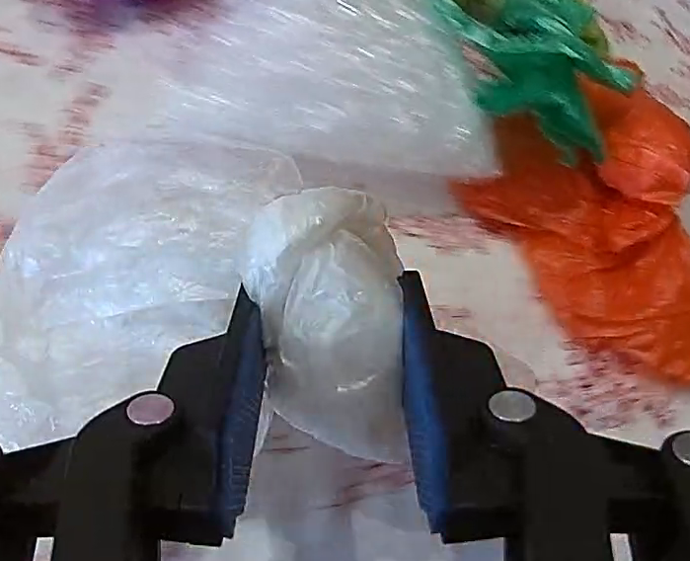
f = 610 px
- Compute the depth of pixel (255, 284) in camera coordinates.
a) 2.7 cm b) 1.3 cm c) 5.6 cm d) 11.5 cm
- d) 11.5 cm
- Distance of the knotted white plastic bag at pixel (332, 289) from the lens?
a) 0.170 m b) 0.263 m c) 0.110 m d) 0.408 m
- c) 0.110 m
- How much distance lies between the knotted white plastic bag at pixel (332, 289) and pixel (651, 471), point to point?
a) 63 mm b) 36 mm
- a) 63 mm
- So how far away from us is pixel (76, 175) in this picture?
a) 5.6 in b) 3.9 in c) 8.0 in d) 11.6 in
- a) 5.6 in
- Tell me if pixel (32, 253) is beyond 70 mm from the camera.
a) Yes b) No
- a) Yes
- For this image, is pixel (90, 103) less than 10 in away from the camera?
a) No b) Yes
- b) Yes
